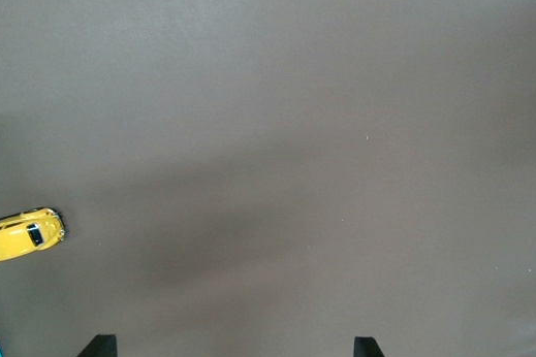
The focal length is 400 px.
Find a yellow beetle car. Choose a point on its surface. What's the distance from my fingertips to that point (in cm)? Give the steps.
Where the fingertips would meet: pixel (237, 343), depth ~ 16.4 cm
Yellow beetle car: pixel (17, 234), depth ~ 43.8 cm
Forward = object depth - fingertip depth = 43.8 - 16.4 = 27.4 cm
Right of the fingertips ~ -26.0 cm
Down from the fingertips ~ -1.5 cm
Total distance = sqrt(forward**2 + right**2 + down**2) = sqrt(27.4**2 + (-26.0)**2 + (-1.5)**2) = 37.8 cm
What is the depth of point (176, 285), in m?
0.52
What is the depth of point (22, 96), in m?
0.43
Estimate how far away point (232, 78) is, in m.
0.47
